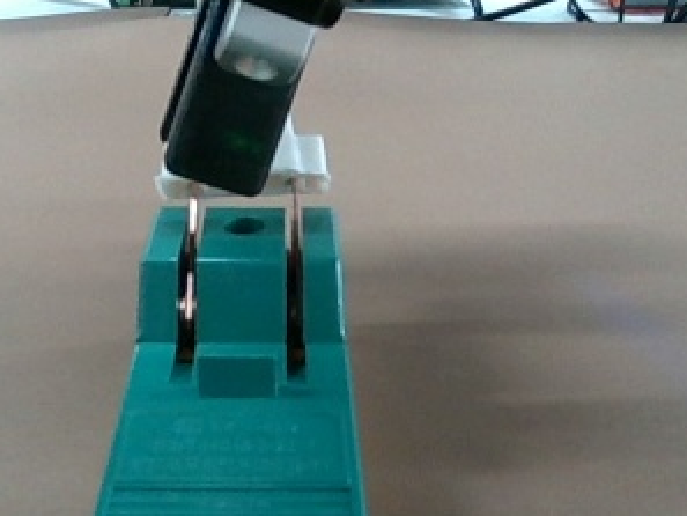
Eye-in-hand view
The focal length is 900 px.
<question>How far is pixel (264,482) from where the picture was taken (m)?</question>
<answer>Its depth is about 0.142 m.</answer>
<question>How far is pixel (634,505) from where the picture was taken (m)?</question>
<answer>Its depth is about 0.185 m.</answer>
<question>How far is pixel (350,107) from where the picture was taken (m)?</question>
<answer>Its depth is about 0.417 m.</answer>
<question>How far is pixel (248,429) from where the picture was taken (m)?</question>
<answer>Its depth is about 0.153 m.</answer>
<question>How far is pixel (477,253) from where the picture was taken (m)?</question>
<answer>Its depth is about 0.287 m.</answer>
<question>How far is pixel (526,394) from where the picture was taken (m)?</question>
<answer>Its depth is about 0.218 m.</answer>
